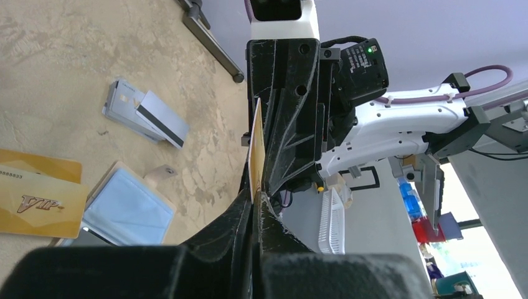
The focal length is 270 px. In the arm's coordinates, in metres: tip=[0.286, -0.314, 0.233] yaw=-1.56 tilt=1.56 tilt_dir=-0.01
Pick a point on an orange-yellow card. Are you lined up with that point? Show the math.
Orange-yellow card: at (43, 200)
Spot straight below the gripper: (61, 266)
Error right in the image ≈ -0.043 m
Error up in the image ≈ 0.045 m
Image right, in the arm's axes = (cos(yaw), sin(yaw)) = (cos(-1.56), sin(-1.56)) = (0.011, -1.000)
Image up, in the arm's axes = (-sin(yaw), cos(yaw)) = (1.000, 0.011)
Move = error right * image right + error up * image up = -0.043 * (0.011, -1.000) + 0.045 * (1.000, 0.011) = (0.045, 0.043) m
Goal = tip + move = (0.286, -0.314) + (0.045, 0.043) = (0.331, -0.271) m
Length of the move = sqrt(0.045^2 + 0.043^2) = 0.062 m
Lined up (within 0.02 m)? 0.062 >= 0.02, so no
